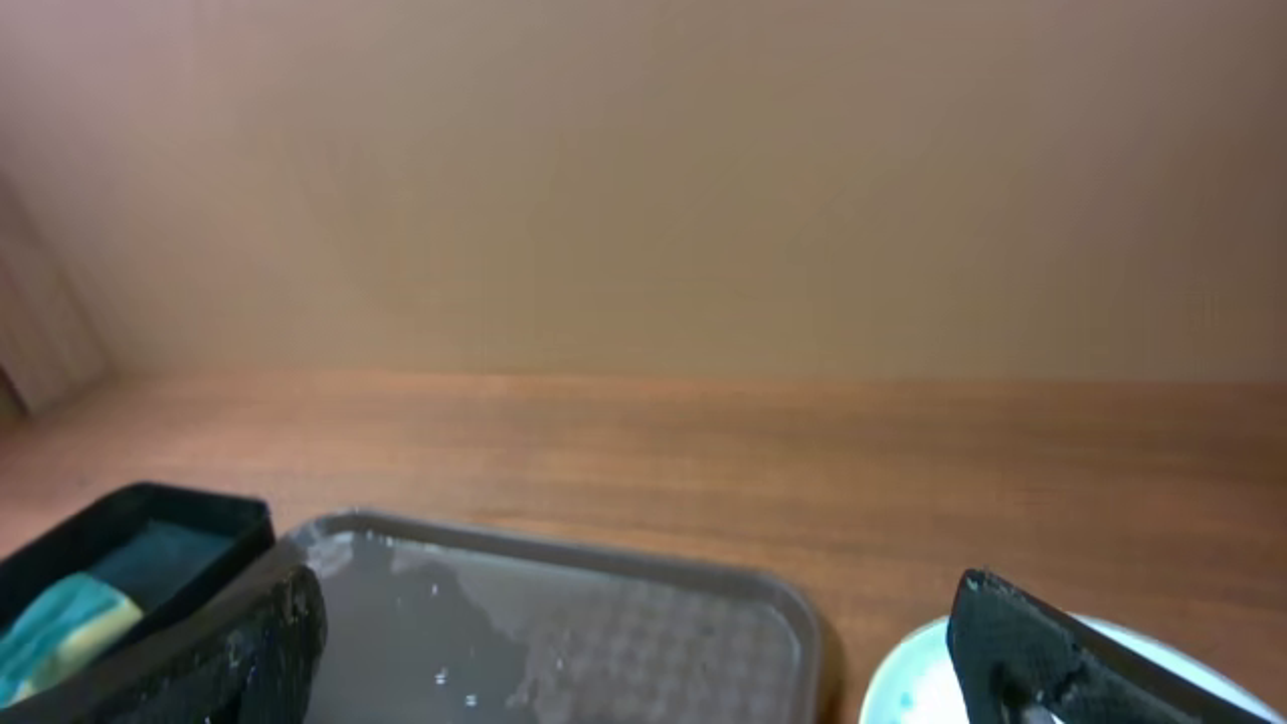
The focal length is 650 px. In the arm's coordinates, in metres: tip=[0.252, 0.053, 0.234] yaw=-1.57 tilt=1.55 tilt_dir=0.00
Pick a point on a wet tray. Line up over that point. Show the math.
Wet tray: pixel (503, 630)
Going straight down, the gripper lands: below the picture
Error right in the picture ≈ -0.117 m
Error up in the picture ≈ 0.221 m
Picture right, in the arm's axes = (cos(yaw), sin(yaw)) = (cos(-1.57), sin(-1.57)) = (0.001, -1.000)
Picture up, in the arm's axes = (-sin(yaw), cos(yaw)) = (1.000, 0.001)
Move = error right * picture right + error up * picture up = -0.117 * (0.001, -1.000) + 0.221 * (1.000, 0.001) = (0.221, 0.117) m
Target = tip + move = (0.252, 0.053) + (0.221, 0.117) = (0.473, 0.170) m
Length of the move = sqrt(0.221^2 + 0.117^2) = 0.250 m
Lined up to begin with (within 0.02 m)? 0.250 >= 0.02, so no
